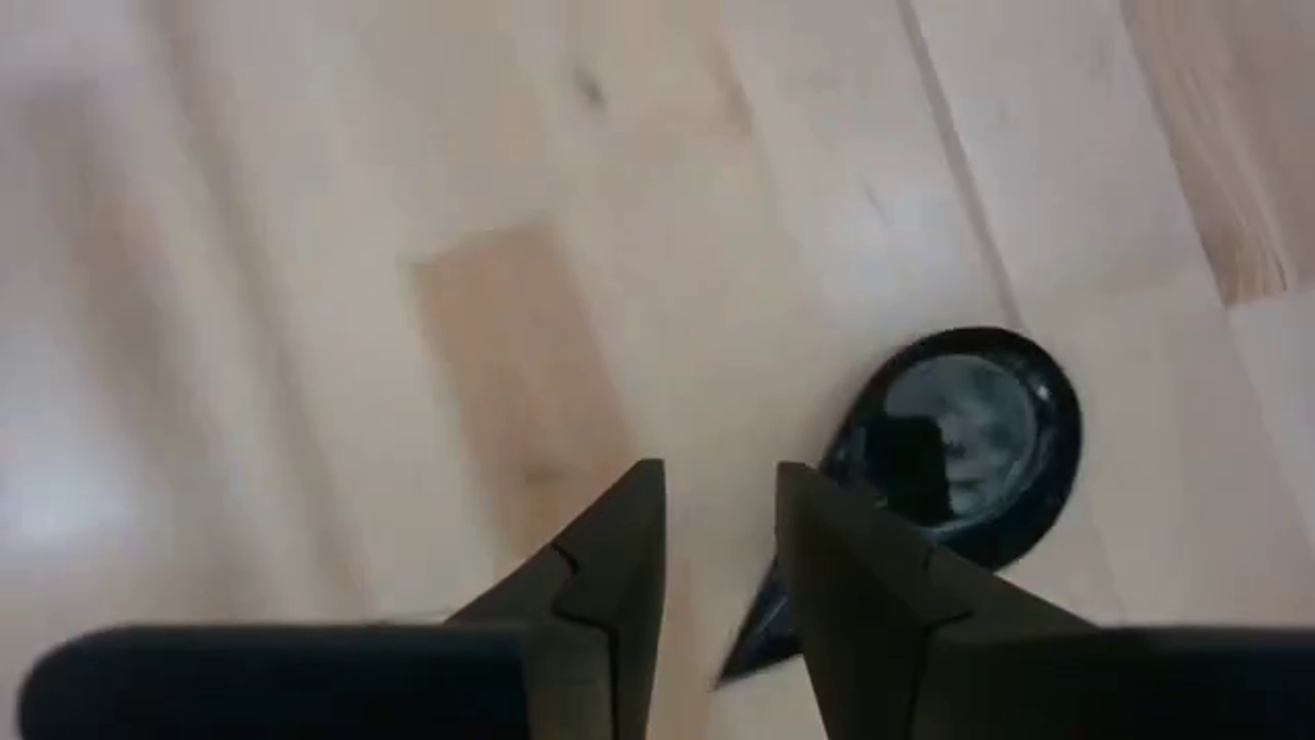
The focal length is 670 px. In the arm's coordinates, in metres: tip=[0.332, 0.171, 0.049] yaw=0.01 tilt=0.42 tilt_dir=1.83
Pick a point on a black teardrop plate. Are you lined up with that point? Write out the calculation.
Black teardrop plate: at (956, 436)
Where the gripper would land: (722, 461)
Gap right in the picture ≈ 0.051 m
Gap up in the picture ≈ 0.006 m
Picture right, in the arm's axes = (cos(yaw), sin(yaw)) = (cos(0.01), sin(0.01)) = (1.000, 0.010)
Picture up, in the arm's axes = (-sin(yaw), cos(yaw)) = (-0.010, 1.000)
Move = gap right × picture right + gap up × picture up = 0.051 × (1.000, 0.010) + 0.006 × (-0.010, 1.000) = (0.051, 0.007) m
Goal = tip + move = (0.332, 0.171) + (0.051, 0.007) = (0.383, 0.178) m
Length of the move = √(0.051² + 0.007²) = 0.051 m
Lined up (within 0.02 m)? 0.051 ≥ 0.02, so no
